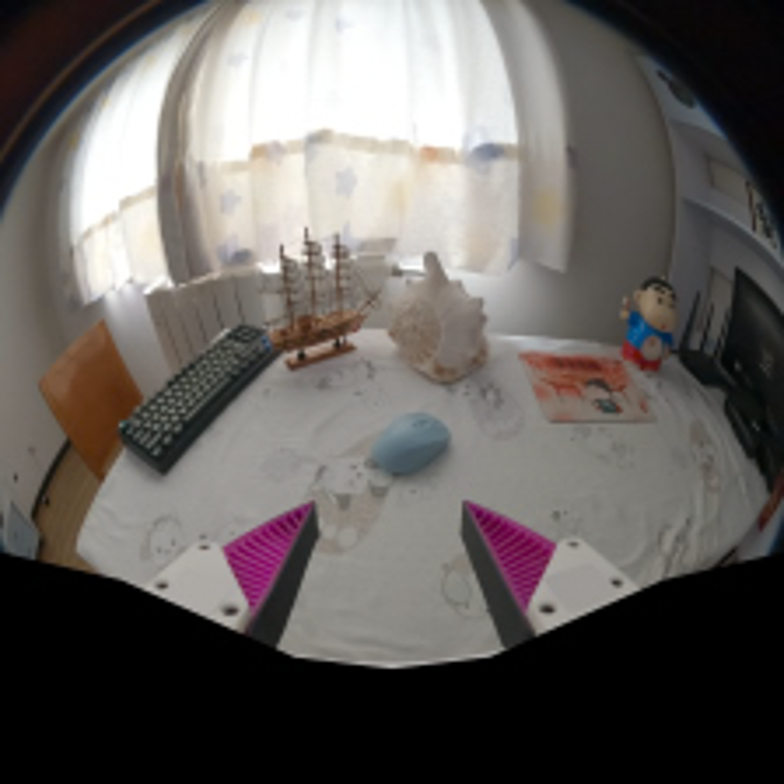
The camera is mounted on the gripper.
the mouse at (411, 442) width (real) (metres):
0.083
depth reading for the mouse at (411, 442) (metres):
0.342
